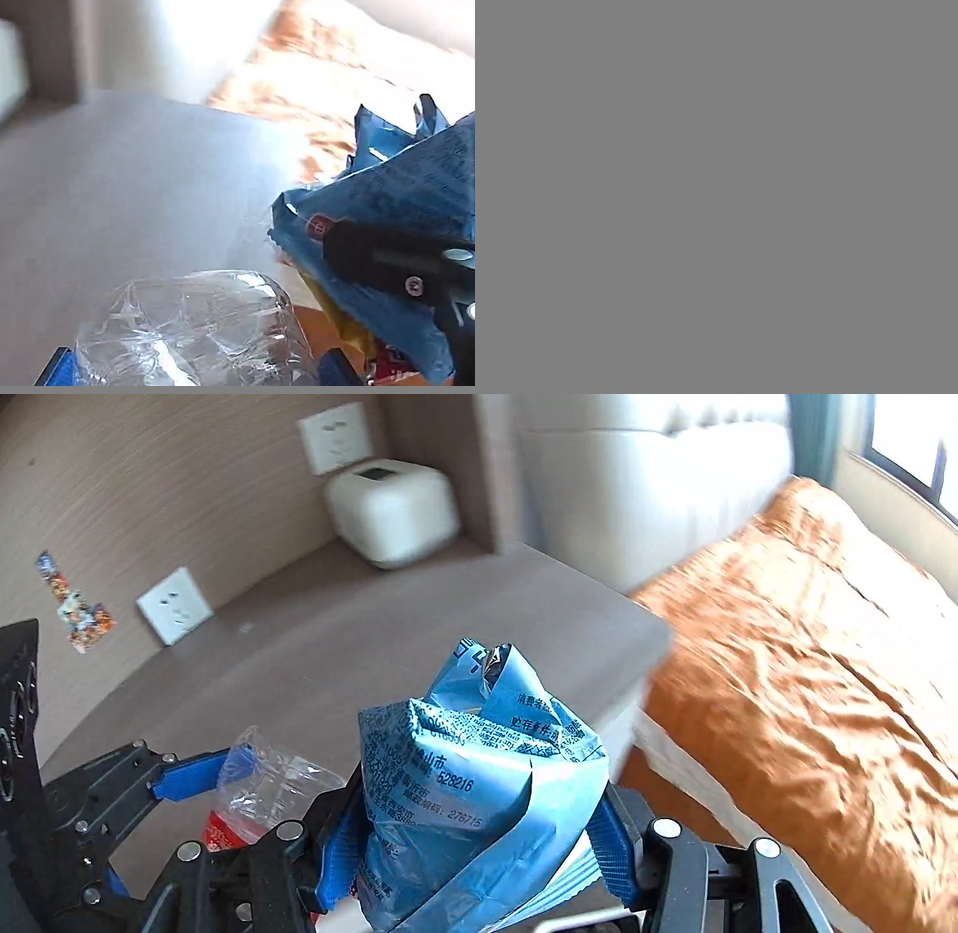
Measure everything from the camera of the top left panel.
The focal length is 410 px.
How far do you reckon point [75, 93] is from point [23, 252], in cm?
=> 19.8 centimetres
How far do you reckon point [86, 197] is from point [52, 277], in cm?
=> 7.1 centimetres
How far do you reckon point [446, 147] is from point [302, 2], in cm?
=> 171.3 centimetres
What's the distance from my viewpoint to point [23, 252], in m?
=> 0.220 metres
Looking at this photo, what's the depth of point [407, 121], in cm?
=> 106.4 centimetres
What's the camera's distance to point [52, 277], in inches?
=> 8.3 inches
